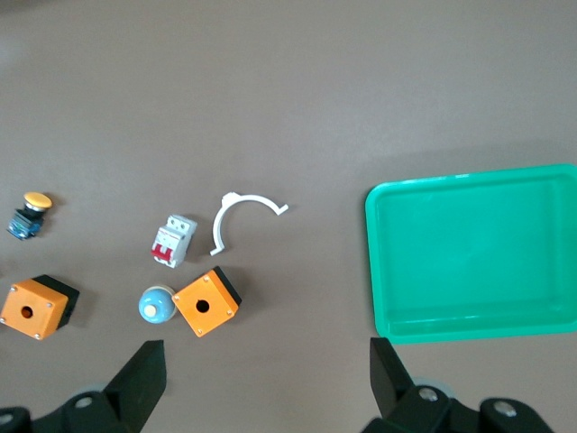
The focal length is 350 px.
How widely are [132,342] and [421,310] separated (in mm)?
514

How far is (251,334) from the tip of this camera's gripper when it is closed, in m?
0.47

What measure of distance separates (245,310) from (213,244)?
12.8 cm

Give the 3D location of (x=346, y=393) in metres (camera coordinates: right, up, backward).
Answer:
(0.098, -0.309, -0.610)

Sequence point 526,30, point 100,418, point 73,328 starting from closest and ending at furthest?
point 100,418
point 526,30
point 73,328

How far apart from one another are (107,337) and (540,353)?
2.468 feet

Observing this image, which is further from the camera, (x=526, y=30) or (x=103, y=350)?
(x=103, y=350)

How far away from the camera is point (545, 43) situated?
0.52 metres

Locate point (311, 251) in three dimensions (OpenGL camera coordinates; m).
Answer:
(0.035, -0.056, -0.585)

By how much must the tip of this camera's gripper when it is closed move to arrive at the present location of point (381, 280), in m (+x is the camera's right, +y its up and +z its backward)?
(0.159, -0.041, -0.402)

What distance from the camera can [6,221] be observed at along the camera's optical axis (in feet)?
2.04

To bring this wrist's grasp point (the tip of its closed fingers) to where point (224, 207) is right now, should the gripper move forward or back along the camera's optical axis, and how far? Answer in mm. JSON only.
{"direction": "forward", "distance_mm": 410}

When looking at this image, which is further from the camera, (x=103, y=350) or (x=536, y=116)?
(x=103, y=350)

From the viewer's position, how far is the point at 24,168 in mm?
609

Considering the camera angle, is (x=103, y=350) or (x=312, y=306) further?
(x=103, y=350)

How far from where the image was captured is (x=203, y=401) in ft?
2.08

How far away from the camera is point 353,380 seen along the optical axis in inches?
23.84

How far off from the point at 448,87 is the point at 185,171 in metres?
0.44

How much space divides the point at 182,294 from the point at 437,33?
0.56m

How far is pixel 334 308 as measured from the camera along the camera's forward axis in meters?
0.59

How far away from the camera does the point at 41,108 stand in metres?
0.59

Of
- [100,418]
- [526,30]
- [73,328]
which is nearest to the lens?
[100,418]

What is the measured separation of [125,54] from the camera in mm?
572

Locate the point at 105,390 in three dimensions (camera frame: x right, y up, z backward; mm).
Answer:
(-62, -57, -115)

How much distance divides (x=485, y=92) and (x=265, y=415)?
65.7 cm

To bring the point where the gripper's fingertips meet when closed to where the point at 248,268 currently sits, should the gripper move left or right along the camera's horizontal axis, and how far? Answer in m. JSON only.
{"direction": "left", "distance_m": 0.061}

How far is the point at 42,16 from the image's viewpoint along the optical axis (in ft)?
1.89
